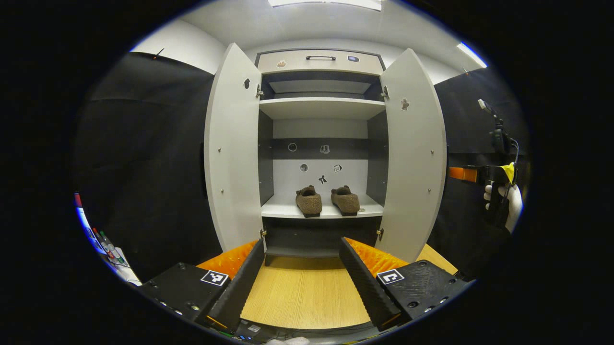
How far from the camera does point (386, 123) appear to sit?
0.47 meters

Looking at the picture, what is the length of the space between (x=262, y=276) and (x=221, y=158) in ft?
1.75

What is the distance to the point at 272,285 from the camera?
0.42 metres

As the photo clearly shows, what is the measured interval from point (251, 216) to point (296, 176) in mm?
390

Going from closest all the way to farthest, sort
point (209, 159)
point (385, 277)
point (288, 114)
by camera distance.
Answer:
point (385, 277) → point (209, 159) → point (288, 114)

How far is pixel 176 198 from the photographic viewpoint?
0.66m

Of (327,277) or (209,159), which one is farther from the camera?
(327,277)

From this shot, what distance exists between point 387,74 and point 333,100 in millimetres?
242

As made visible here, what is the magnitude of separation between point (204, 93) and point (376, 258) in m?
1.26

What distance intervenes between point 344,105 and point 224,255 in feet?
1.90

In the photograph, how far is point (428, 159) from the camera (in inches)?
10.19

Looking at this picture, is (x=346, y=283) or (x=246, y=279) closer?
(x=246, y=279)

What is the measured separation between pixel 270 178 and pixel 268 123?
30.4 centimetres

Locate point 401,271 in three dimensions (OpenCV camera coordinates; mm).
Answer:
(61, 70, 64)

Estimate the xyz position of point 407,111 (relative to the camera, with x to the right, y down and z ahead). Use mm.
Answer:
(280, -199, 315)

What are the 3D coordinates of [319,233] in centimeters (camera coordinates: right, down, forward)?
(6.3, 30.7, 66.2)

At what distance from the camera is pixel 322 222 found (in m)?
0.77

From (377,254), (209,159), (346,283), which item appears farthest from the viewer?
(346,283)

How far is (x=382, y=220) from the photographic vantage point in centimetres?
49.5

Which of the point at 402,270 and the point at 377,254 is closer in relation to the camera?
the point at 402,270

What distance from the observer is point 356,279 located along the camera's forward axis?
89 millimetres

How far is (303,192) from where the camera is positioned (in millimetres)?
591

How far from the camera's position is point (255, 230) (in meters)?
0.47
